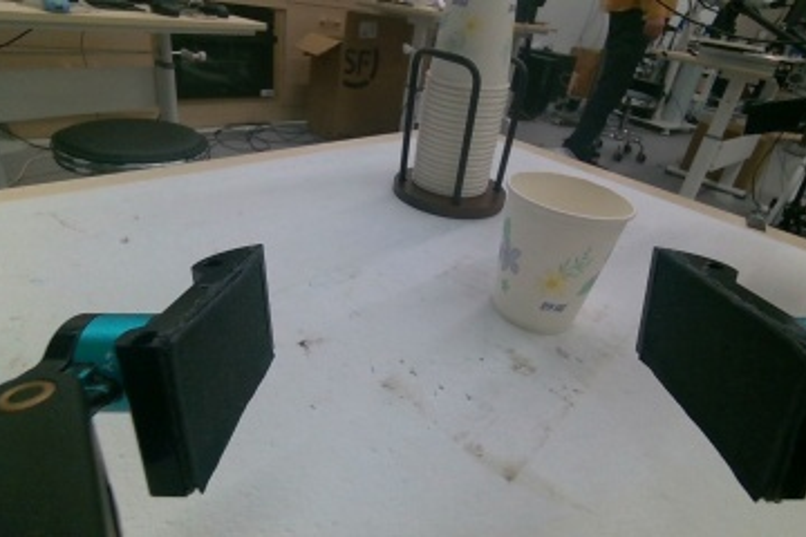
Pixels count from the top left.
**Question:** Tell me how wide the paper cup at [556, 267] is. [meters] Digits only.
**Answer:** 0.059

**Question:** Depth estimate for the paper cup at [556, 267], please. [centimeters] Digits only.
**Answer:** 26.5

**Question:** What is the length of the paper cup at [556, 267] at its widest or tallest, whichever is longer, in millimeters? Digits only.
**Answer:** 98

